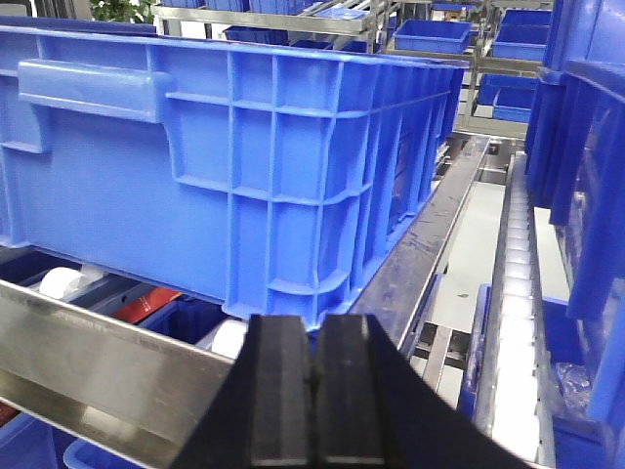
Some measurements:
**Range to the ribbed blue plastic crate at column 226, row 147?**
10.9 inches

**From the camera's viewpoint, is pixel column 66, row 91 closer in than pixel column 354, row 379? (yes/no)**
No

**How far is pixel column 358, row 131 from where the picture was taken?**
11.3 inches

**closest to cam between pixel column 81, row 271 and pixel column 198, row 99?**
Pixel column 198, row 99

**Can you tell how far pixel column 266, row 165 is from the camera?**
10.7 inches

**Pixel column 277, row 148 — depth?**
10.3 inches

